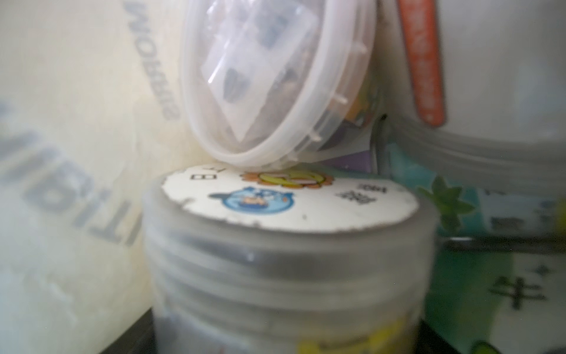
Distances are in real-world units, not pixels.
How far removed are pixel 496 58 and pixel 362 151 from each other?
0.055m

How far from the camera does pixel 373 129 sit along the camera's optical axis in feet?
0.319

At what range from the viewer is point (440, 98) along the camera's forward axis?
0.214 feet

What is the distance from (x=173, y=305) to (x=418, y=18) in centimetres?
10.7

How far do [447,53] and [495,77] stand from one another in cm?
1.3

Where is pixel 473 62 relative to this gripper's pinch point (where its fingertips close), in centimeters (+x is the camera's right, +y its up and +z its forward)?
(5.4, 8.0, -4.0)

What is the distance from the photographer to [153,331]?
6.4 cm

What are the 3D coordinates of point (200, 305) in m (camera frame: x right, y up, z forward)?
(-0.021, -0.033, 0.054)

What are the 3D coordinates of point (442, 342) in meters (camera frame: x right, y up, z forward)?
(0.048, -0.044, 0.057)

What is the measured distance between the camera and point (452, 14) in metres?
0.053

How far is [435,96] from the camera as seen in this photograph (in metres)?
0.066

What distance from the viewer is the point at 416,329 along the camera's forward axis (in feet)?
0.204

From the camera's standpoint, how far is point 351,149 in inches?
4.12

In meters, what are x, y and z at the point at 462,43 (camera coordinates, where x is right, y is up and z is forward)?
(0.051, 0.034, 0.054)

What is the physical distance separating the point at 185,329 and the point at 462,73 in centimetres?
10.7

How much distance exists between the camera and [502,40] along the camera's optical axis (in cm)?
5.0

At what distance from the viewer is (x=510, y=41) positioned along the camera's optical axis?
0.049 metres
